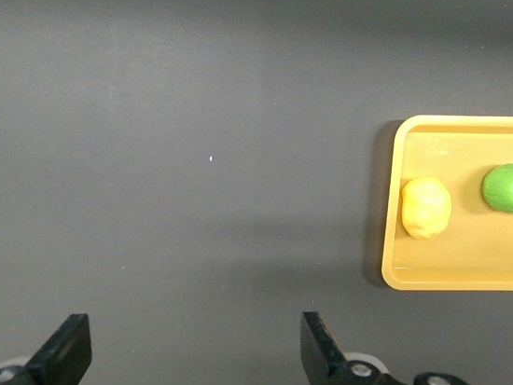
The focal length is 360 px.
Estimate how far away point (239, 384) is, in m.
0.610
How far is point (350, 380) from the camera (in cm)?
10.1
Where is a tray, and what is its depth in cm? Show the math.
Pixel: (455, 149)
Endpoints: (448, 116), (448, 289)
Size in the image = 289 − 116 = 173 px
Real size ≈ 26.5 cm
Depth = focal length × real size / size in the image = 360 × 26.5 / 173 = 55.1 cm
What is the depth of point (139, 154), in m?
0.539
